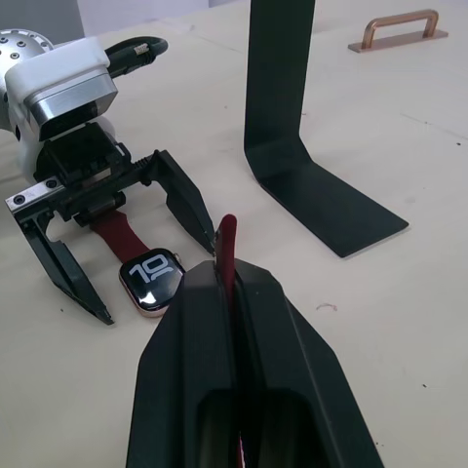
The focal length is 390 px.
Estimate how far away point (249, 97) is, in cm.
27.7
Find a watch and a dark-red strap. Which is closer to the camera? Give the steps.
Watch: at (152, 272), depth ~ 22.2 cm
Dark-red strap: at (113, 226), depth ~ 27.0 cm
Compare the depths: 22.2 < 27.0
Closer to the camera: watch
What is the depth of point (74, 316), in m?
0.219
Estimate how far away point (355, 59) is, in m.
0.481
